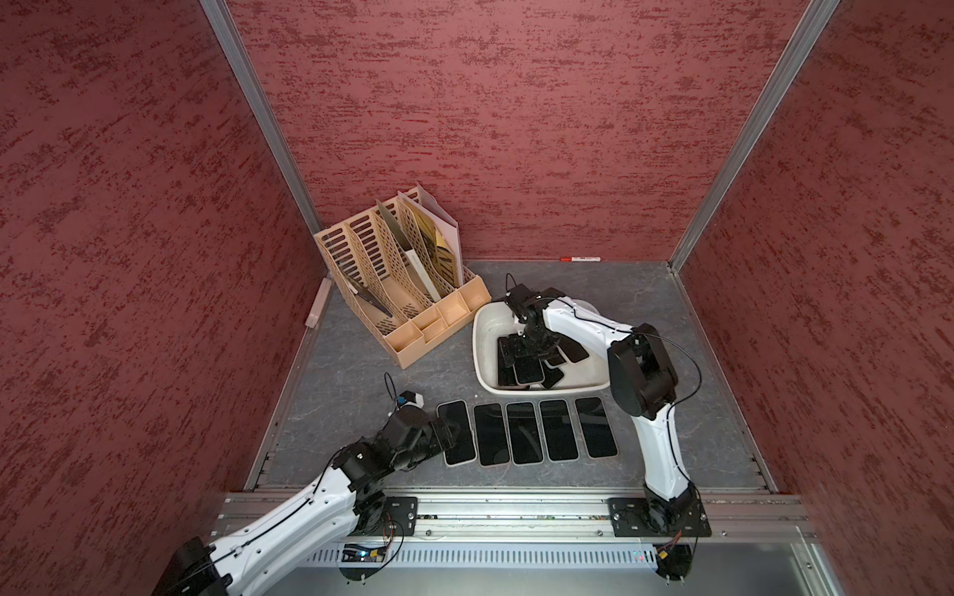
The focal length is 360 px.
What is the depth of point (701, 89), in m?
0.843
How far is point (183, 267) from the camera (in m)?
0.661
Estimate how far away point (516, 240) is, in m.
1.207
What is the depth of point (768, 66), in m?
0.811
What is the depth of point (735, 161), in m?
0.964
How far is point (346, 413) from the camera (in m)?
0.898
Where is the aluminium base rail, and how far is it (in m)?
(448, 531), 0.748 m
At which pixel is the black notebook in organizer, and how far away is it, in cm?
(363, 291), 112.5 cm
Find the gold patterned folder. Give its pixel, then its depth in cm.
(443, 244), 92.4 cm
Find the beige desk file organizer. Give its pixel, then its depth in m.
(390, 257), 1.074 m
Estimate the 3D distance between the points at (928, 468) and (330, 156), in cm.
134.6
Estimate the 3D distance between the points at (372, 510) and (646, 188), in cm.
105.0
